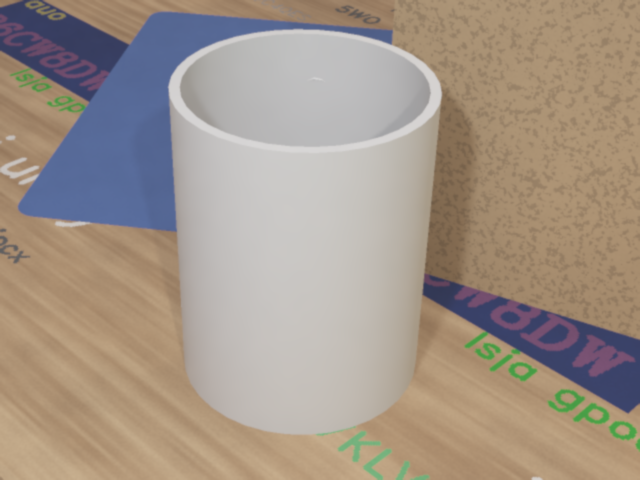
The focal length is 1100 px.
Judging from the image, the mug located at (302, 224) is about 4.8 inches long.
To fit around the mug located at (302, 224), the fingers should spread 2.9 inches.
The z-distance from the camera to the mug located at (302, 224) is 11.4 inches.
